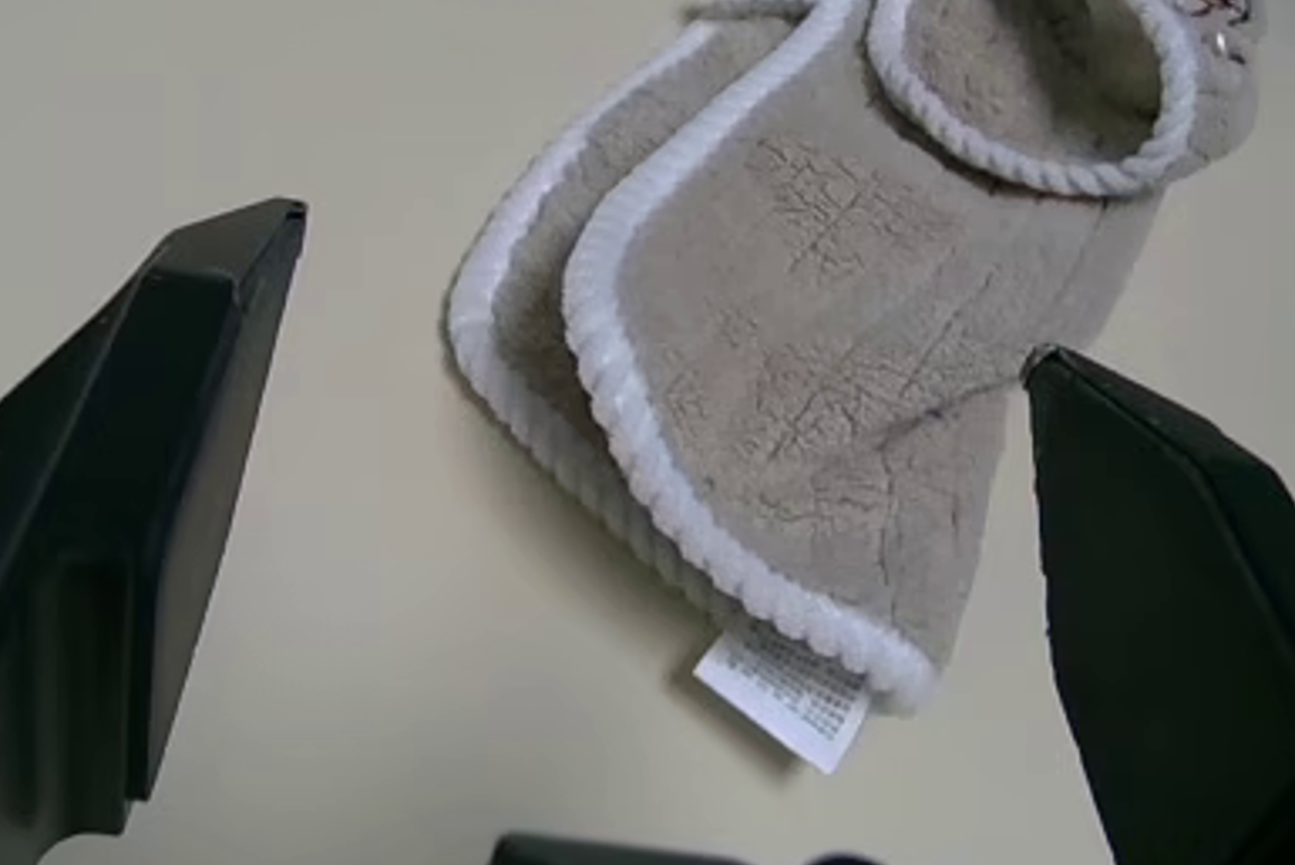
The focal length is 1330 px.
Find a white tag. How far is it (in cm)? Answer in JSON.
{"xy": [778, 681], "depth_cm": 23.0}
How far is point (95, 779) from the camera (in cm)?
8.5
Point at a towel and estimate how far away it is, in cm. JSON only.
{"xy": [755, 304], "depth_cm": 28.3}
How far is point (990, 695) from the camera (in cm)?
24.6
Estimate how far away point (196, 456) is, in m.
0.086
